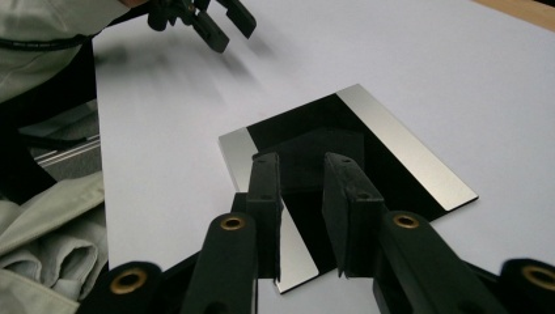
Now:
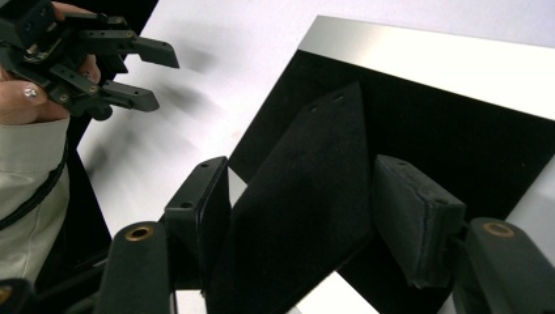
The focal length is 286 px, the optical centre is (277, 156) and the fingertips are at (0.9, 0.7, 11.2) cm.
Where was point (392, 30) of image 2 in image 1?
[393, 120]
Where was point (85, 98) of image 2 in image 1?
[179, 10]
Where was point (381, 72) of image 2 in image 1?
[377, 138]
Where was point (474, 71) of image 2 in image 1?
[422, 166]
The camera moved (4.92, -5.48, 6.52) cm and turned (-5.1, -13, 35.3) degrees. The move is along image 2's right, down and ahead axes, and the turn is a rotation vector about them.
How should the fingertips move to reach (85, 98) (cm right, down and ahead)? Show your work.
Same point in image 1: (179, 10)
Lens distortion: small
Corrected for the turn = (179, 10) rotated by (5.1, 13, -35.3) degrees = (172, 54)
Parallax in x = 172 - 85 = 87 px
Pixels from centre = 172 - 277 = -105 px
Depth = (focal length * move right - pixels from centre * move ahead) / parallax = (286 * 4.92 - (-105) * 6.52) / 87 = (1407.12 - (-684.6)) / 87 = 2091.72 / 87 = 24.0 cm
Right of the camera: about -16.2 cm
Down from the camera: about -5.0 cm
From the fingertips = (right, down, depth) - fingertips = (-16.2, -5.0, 24.0) - (0.9, 0.7, 11.2) = (-17.1, -5.7, 12.8) cm
If I closed now, would that point be between the fingertips? no
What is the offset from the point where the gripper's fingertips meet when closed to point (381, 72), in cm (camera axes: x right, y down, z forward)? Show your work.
Same point in image 1: (377, 138)
Lens distortion: small
Corrected for the turn = (377, 138) rotated by (5.1, 13, -35.3) degrees = (414, 28)
Parallax in y = 28 - 72 = -44 px
Pixels from centre = 28 - 156 = -128 px
Depth = (focal length * move down - pixels from centre * move ahead) / parallax = (286 * (-5.48) - (-128) * 6.52) / (-44) = (-1567.28 - (-834.56)) / (-44) = -732.72 / (-44) = 16.7 cm
Right of the camera = (x - centre x) * depth / focal length = (381 - 277) * 16.7 / 286 = 6.1 cm
Down from the camera = (y - centre y) * depth / focal length = (72 - 156) * 16.7 / 286 = -4.9 cm
From the fingertips = (right, down, depth) - fingertips = (6.1, -4.9, 16.7) - (0.9, 0.7, 11.2) = (5.2, -5.6, 5.5) cm
If I closed now, would that point be between the fingertips? no
